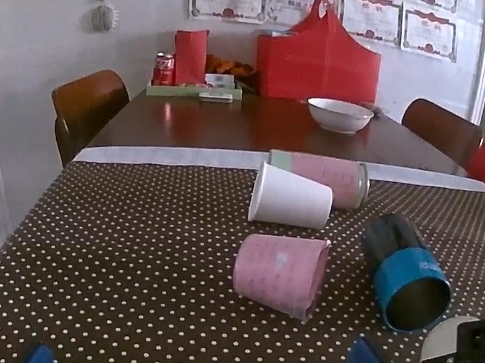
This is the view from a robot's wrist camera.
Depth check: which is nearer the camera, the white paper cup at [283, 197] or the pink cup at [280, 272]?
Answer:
The closer one is the pink cup.
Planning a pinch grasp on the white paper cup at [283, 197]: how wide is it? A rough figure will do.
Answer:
59 millimetres
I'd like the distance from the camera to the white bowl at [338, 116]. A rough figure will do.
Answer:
Estimated at 836 millimetres.
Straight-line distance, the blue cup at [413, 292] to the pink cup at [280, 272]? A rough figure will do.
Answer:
126 millimetres or so.
